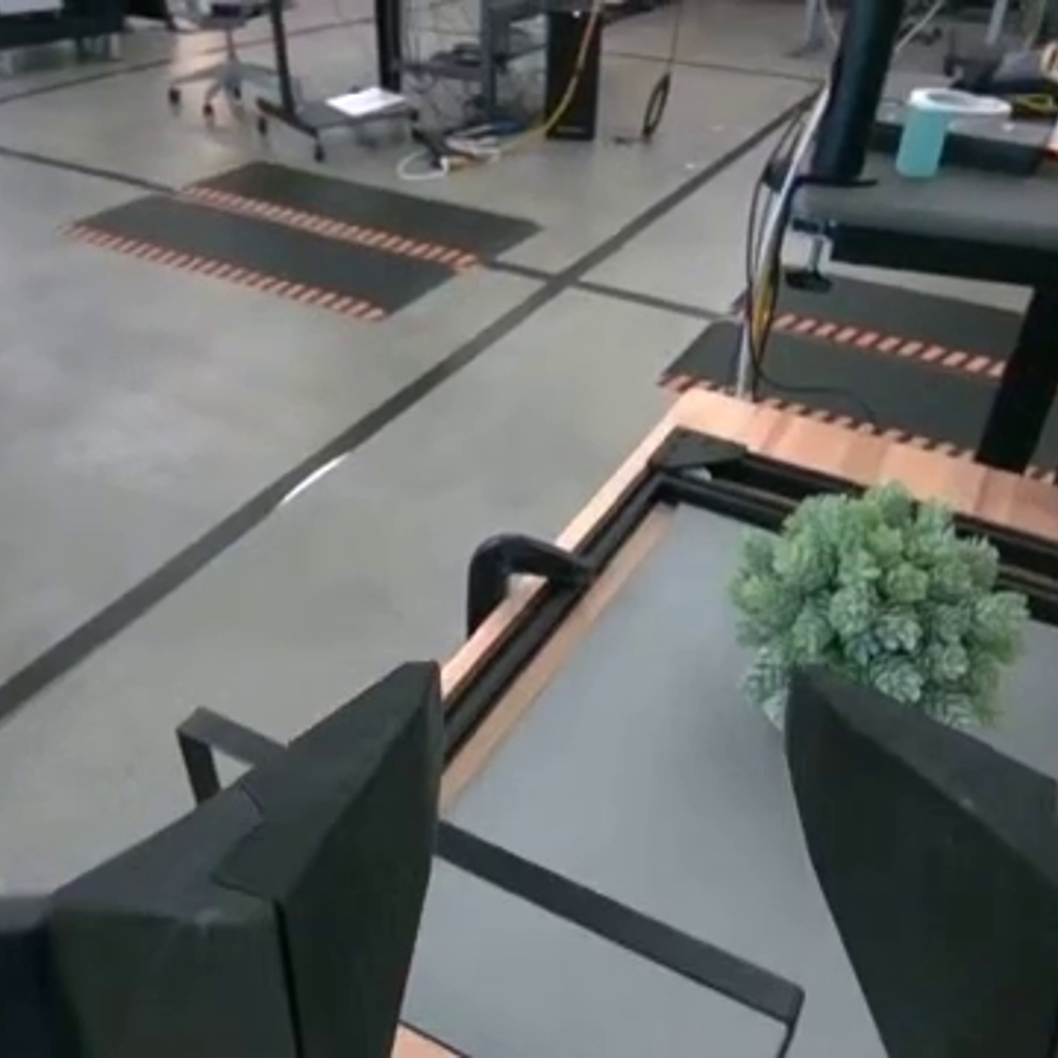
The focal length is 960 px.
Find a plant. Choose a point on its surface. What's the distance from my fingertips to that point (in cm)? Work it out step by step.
Where the fingertips would meet: at (619, 704), depth ≈ 11.0 cm
Plant: at (865, 601), depth ≈ 44.4 cm
Forward = object depth − fingertip depth = 44.4 − 11.0 = 33.4 cm
Right of the fingertips ≈ 14.6 cm
Down from the fingertips ≈ 1.0 cm
Straight-line distance = √(forward² + right² + down²) = √(33.4² + 14.6² + 1.0²) = 36.5 cm
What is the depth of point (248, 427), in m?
2.34
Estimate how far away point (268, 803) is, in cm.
7.1
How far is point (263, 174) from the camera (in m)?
3.79
